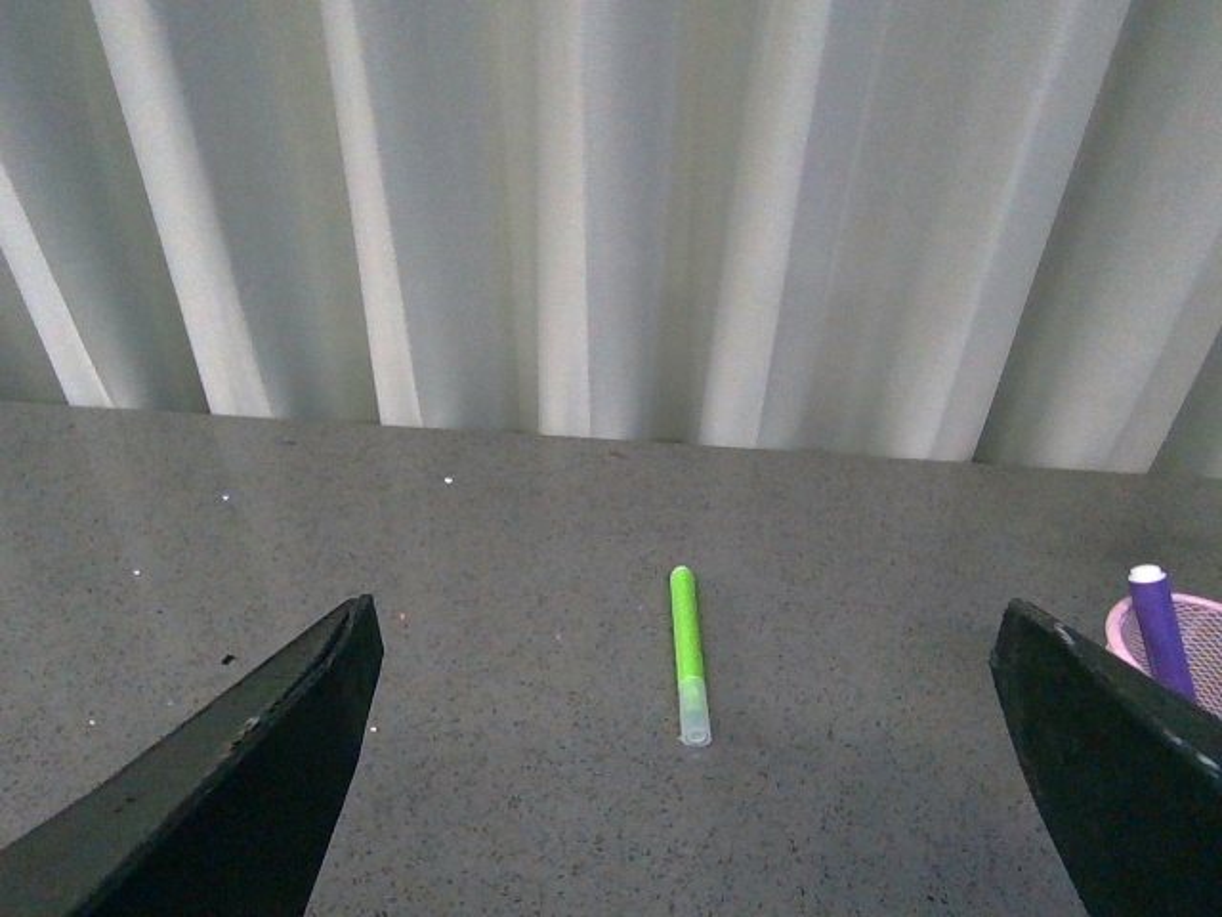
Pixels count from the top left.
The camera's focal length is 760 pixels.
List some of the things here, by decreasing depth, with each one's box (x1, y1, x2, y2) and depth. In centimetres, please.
1. green marker: [670, 565, 712, 747]; 45.0 cm
2. pink mesh basket: [1106, 592, 1222, 716]; 38.1 cm
3. purple marker: [1128, 564, 1197, 703]; 35.9 cm

